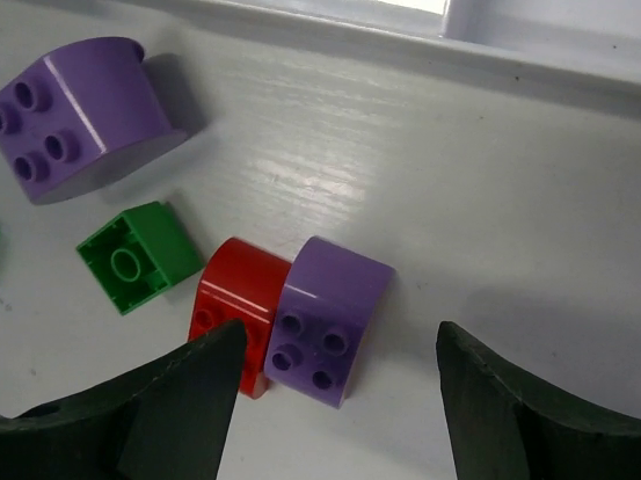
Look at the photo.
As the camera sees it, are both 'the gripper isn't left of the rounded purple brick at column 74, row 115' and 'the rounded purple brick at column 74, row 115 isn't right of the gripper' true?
yes

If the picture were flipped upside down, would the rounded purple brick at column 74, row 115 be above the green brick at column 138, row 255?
no

